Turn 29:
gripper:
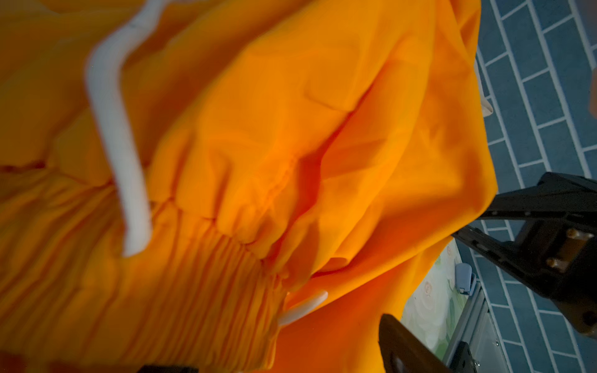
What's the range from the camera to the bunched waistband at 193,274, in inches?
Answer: 3.3 inches or so.
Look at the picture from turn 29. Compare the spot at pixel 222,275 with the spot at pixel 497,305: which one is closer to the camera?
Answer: That's the spot at pixel 222,275.
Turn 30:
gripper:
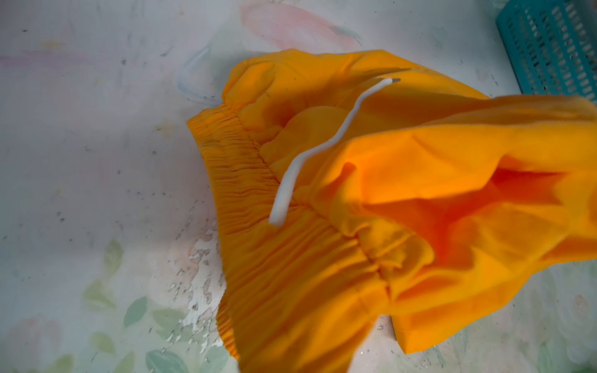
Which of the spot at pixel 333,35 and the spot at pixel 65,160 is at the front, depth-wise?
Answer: The spot at pixel 65,160 is closer to the camera.
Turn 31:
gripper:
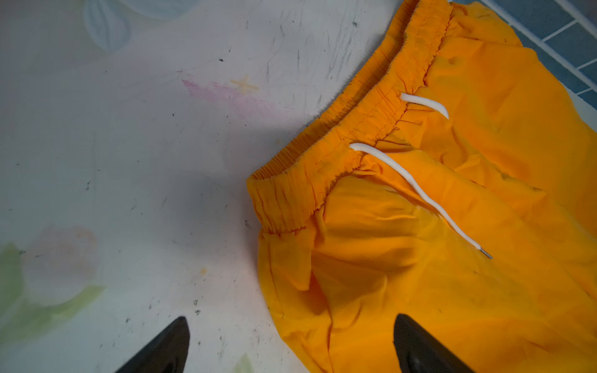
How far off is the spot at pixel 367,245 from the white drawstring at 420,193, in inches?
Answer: Just about 3.3 inches.
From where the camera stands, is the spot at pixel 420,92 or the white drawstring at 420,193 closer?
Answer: The white drawstring at 420,193 is nearer.
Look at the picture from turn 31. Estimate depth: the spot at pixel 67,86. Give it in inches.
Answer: Roughly 5.7 inches from the viewpoint.
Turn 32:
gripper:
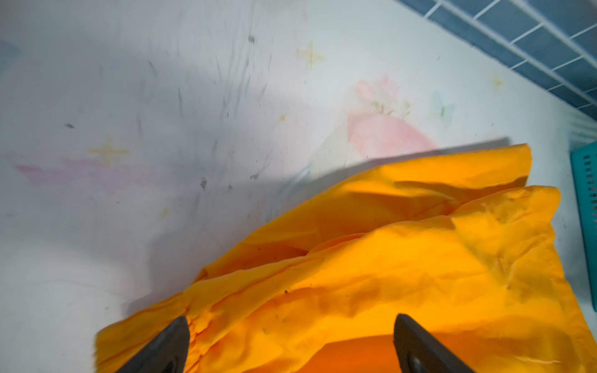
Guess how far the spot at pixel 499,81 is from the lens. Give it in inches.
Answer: About 13.4 inches from the camera.
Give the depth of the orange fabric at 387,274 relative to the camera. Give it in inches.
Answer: Close to 6.9 inches.
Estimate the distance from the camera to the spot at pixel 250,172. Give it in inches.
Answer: About 7.2 inches.
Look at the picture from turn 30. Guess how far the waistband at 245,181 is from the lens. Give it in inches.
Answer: About 6.7 inches from the camera.
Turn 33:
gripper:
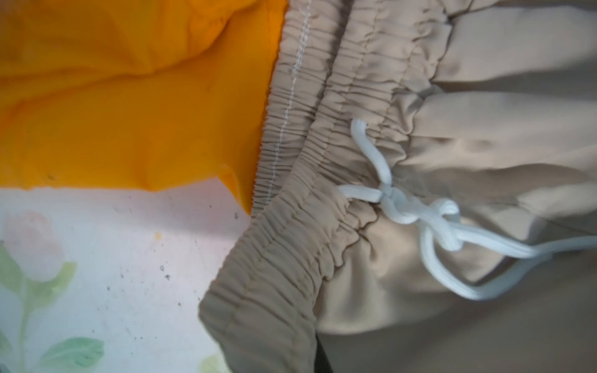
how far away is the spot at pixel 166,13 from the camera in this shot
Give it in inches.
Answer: Roughly 3.0 inches from the viewpoint.
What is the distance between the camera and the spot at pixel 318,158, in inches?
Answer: Depth: 3.7 inches.
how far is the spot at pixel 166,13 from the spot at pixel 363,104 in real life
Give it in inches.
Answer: It comes to 3.2 inches.
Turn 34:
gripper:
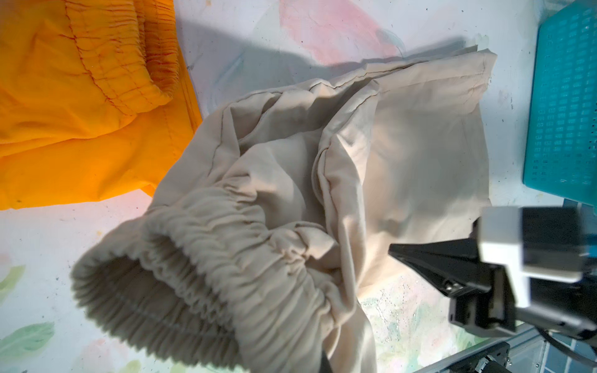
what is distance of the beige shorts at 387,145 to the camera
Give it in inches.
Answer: That's 10.9 inches.
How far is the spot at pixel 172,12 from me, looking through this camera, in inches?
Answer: 7.1 inches from the camera.
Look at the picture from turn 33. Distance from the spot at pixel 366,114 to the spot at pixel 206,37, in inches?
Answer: 2.8 inches
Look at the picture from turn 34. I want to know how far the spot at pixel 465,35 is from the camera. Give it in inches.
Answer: That's 12.9 inches.
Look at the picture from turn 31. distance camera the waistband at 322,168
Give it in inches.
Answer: 6.5 inches.
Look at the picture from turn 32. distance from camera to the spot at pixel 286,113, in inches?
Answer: Roughly 7.9 inches.
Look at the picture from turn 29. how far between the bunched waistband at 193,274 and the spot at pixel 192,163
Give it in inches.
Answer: ~1.6 inches
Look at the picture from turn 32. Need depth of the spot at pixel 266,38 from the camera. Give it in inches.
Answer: 7.8 inches.
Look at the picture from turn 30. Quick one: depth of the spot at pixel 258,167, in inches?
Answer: The camera is 7.1 inches from the spot at pixel 258,167.
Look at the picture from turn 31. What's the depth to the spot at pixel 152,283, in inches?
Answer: The depth is 5.7 inches.
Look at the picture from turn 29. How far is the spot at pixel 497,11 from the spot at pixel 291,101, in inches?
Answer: Estimated: 25.7 inches.
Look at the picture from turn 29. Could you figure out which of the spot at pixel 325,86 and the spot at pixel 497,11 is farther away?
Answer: The spot at pixel 497,11 is the farther one.
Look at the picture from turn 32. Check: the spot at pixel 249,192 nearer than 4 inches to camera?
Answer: No.
